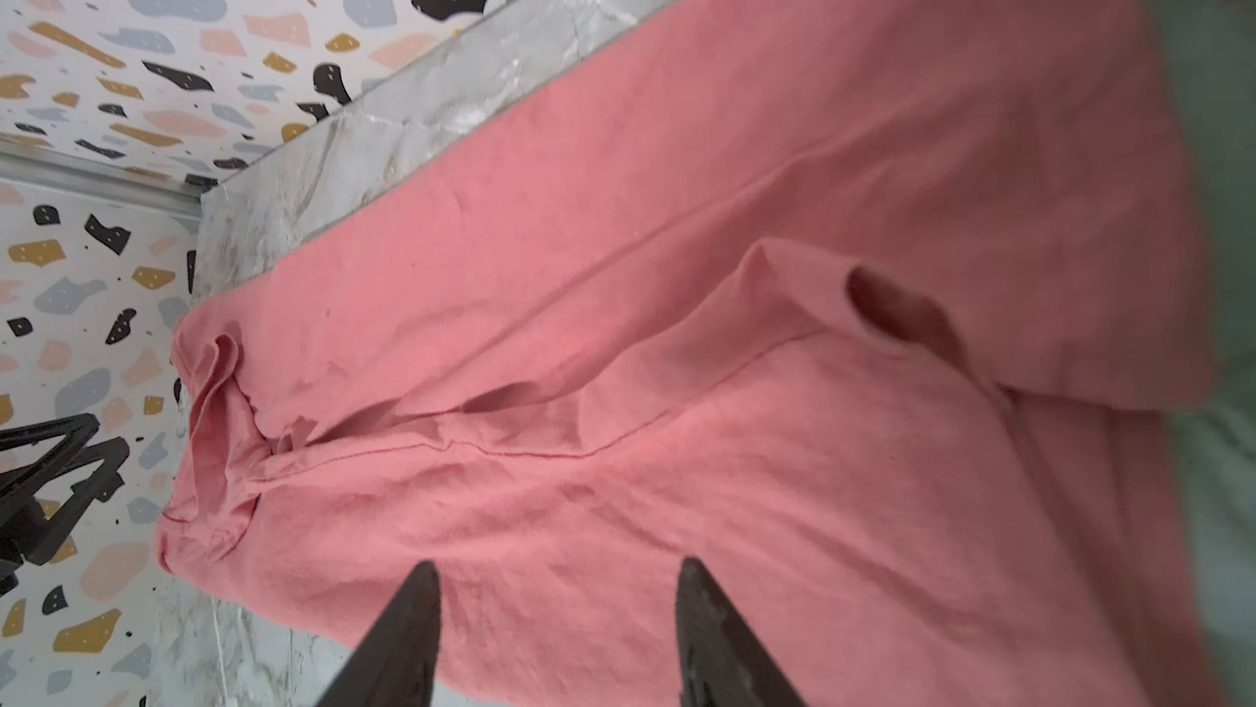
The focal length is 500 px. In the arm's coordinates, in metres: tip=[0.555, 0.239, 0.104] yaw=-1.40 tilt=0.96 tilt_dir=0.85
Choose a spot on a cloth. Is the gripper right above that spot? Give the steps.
Cloth: pixel (918, 76)
Going straight down, the gripper lands at: (723, 523)
Offset right in the image: about 0.065 m
Offset up in the image: about 0.110 m
Image right, in the arm's axes = (cos(yaw), sin(yaw)) = (cos(-1.40), sin(-1.40)) = (0.170, -0.985)
Image up, in the arm's axes = (-sin(yaw), cos(yaw)) = (0.985, 0.170)
Move = offset right * image right + offset up * image up = 0.065 * (0.170, -0.985) + 0.110 * (0.985, 0.170) = (0.119, -0.045) m
Target = tip + move = (0.555, 0.239) + (0.119, -0.045) = (0.674, 0.194) m
Length of the move = sqrt(0.119^2 + (-0.045)^2) = 0.127 m
Lined up (within 0.02 m)? 0.127 >= 0.02, so no
